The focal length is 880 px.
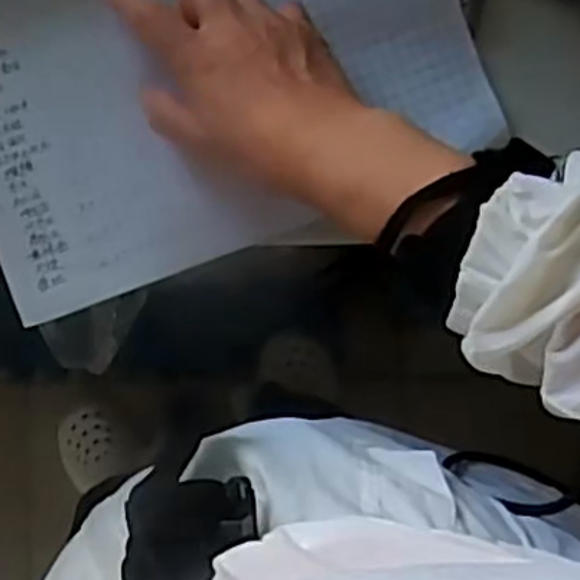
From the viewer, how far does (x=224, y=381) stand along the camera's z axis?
139.3cm

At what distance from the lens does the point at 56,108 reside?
1.601 ft

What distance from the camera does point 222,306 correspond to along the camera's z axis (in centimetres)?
134.2

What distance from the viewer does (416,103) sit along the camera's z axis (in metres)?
0.52

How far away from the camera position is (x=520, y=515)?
0.43m

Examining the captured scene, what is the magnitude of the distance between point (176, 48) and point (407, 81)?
146 millimetres

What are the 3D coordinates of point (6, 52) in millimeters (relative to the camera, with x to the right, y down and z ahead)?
(-162, -136, 480)

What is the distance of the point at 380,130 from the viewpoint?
406 millimetres

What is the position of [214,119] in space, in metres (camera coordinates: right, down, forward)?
(-0.038, -0.085, 0.430)

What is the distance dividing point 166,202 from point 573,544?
0.26m

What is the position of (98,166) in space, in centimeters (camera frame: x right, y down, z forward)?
(-11.0, -7.1, 49.0)

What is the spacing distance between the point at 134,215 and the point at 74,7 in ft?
0.41

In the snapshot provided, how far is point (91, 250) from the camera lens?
0.48m

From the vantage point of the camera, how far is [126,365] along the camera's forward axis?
1.37 m

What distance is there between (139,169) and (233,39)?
9.9cm

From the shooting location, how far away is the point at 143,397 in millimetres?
1384

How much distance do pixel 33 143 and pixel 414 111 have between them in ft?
0.72
